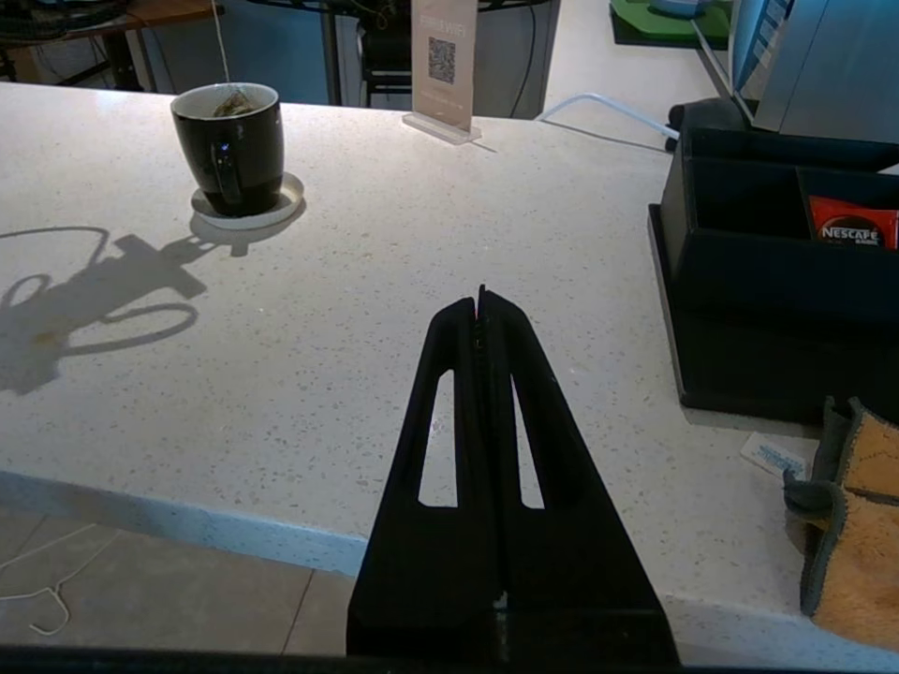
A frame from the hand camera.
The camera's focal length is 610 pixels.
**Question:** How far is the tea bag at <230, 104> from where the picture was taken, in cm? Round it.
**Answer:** Approximately 52 centimetres.

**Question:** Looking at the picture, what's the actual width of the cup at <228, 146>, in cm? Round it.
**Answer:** Approximately 8 centimetres.

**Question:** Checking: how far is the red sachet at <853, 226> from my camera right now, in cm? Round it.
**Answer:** Approximately 44 centimetres.

